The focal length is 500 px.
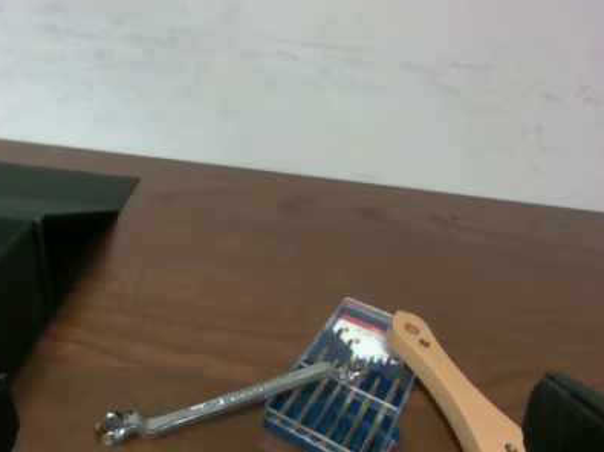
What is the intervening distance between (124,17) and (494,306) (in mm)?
466

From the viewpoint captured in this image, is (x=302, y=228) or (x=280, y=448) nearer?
(x=280, y=448)

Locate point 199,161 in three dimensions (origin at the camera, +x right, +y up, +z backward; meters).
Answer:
(-0.126, 0.079, -0.598)

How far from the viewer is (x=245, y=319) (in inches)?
14.63

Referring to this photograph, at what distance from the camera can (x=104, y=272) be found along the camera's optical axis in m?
0.395

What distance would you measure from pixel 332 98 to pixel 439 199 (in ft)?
0.582

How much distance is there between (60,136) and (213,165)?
0.631ft

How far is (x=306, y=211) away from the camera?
538 mm

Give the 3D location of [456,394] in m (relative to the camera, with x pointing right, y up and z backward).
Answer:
(0.090, -0.099, -0.299)

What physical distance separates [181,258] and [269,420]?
0.189 meters

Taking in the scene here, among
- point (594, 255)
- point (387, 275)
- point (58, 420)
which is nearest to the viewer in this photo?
point (58, 420)

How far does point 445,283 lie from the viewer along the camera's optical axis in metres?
0.459

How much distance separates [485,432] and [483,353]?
0.353ft

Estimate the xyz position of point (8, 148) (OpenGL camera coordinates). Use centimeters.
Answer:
(-35.6, 9.4, -56.7)

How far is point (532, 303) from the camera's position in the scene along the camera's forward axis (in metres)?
0.450

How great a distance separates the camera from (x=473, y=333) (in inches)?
15.77

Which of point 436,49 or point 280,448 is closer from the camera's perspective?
point 280,448

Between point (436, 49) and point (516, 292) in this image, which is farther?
point (436, 49)

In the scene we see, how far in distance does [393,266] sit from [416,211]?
12.7 centimetres

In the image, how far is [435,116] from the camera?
571 mm

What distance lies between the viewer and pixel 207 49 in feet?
1.755

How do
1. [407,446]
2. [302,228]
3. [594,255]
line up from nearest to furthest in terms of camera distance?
[407,446]
[302,228]
[594,255]

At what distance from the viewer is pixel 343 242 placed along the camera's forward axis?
494mm
